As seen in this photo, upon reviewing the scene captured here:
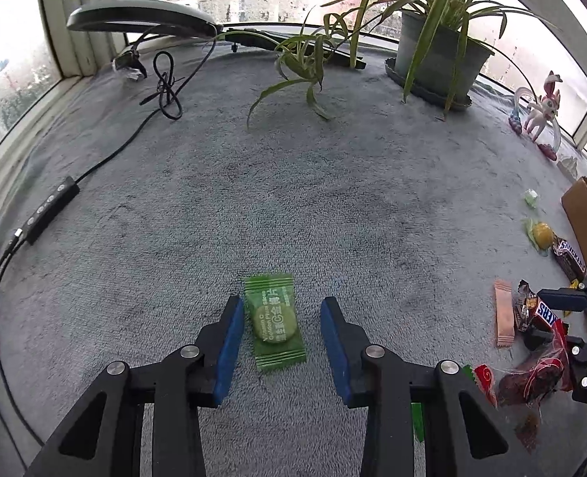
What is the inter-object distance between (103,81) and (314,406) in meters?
0.526

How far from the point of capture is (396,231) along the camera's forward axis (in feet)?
0.521

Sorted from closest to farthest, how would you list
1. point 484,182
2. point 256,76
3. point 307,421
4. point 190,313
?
point 307,421 < point 190,313 < point 484,182 < point 256,76

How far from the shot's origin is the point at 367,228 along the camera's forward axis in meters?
0.158

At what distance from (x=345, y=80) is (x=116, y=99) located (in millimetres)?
304

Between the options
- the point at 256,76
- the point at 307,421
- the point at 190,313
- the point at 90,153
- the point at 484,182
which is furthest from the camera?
the point at 256,76

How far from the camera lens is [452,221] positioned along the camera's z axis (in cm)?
16.9

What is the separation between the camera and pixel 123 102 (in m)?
0.232

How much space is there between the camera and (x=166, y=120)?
20.7 cm

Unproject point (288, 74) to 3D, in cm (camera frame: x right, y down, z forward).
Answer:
(-0.5, -20.7, 27.2)

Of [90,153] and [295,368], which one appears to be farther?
[90,153]

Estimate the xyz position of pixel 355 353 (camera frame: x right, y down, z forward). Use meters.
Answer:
(0.022, 0.040, 0.081)

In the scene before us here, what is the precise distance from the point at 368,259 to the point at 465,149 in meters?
0.208

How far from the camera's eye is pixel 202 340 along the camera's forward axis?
0.275 ft

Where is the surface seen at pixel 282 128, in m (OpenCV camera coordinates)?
(-0.009, -0.096, 0.206)

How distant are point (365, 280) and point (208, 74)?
30.8 centimetres

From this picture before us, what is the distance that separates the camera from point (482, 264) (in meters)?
0.151

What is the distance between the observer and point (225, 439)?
89 mm

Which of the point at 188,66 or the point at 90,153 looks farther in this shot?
the point at 188,66

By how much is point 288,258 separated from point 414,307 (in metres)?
0.079

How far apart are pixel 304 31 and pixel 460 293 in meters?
0.496

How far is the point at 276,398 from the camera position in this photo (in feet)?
0.338

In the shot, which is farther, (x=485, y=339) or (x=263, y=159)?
(x=263, y=159)
